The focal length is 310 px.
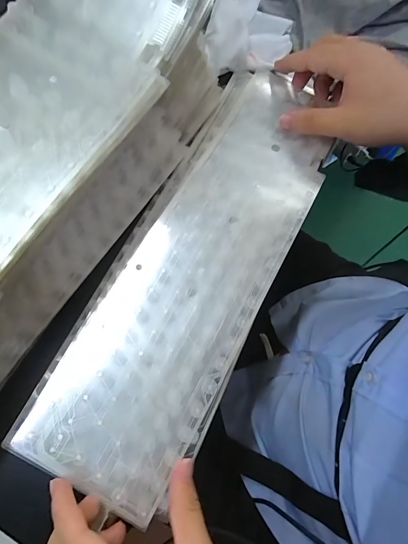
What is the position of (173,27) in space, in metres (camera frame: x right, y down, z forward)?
(-0.021, -0.165, 0.218)

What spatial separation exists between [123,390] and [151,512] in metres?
0.084

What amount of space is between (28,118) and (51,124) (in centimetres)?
1.5

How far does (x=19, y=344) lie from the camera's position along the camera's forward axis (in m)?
0.223

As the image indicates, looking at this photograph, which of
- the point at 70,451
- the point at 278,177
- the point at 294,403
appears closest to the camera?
the point at 70,451

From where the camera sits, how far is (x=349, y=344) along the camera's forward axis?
34.2 centimetres

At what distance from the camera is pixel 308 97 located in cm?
33.6

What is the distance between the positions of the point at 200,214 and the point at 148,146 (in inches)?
2.84

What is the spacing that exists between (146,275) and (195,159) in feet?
0.424

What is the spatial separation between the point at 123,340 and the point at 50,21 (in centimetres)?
22.9

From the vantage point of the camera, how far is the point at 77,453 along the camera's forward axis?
216 millimetres

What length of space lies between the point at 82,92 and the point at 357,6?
35.1 centimetres

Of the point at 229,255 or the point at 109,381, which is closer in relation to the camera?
the point at 109,381

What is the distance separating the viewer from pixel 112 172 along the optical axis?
0.251 metres

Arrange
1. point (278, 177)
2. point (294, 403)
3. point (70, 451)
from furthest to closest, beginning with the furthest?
1. point (294, 403)
2. point (278, 177)
3. point (70, 451)

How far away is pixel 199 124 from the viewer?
319mm

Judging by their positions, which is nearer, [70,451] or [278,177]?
[70,451]

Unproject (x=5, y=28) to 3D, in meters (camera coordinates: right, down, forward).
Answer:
(-0.133, -0.162, 0.210)

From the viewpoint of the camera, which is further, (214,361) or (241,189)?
(241,189)

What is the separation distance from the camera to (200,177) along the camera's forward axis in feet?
0.983

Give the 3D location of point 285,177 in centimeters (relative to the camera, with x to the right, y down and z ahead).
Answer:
(7.6, -8.9, 30.5)

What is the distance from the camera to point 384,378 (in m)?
0.270

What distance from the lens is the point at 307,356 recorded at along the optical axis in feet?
1.192
